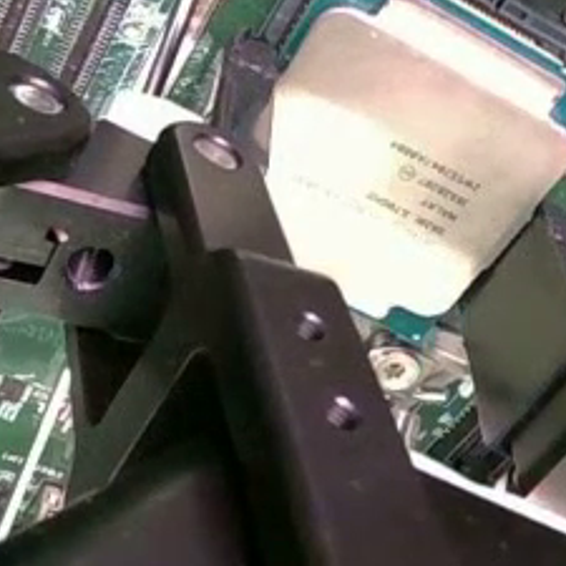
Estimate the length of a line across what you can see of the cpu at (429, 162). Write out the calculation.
Real span ≈ 4.3 cm
Opposite edges: (283, 74), (524, 220)
Span in pixels = √((524 - 283)² + (220 - 74)²) = 282 px
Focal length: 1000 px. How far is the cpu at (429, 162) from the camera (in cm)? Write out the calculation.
Depth = focal length × real span / span in pixels = 1000 × 4.3 / 282 = 15.2 cm
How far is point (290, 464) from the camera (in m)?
0.071
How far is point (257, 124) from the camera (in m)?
0.132
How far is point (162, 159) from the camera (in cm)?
11.0
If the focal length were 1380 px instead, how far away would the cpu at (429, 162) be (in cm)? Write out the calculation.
Depth = focal length × real span / span in pixels = 1380 × 4.3 / 282 = 21.0 cm
